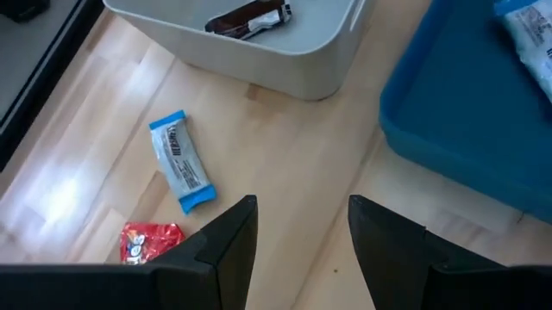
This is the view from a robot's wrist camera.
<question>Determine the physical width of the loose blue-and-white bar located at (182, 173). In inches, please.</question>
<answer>1.3</answer>
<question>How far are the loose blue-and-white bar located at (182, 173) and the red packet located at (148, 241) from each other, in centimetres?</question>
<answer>6.5</answer>
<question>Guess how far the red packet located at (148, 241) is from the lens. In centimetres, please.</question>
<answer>23.5</answer>
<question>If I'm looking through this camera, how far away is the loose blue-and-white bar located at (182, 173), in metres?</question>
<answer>0.233</answer>
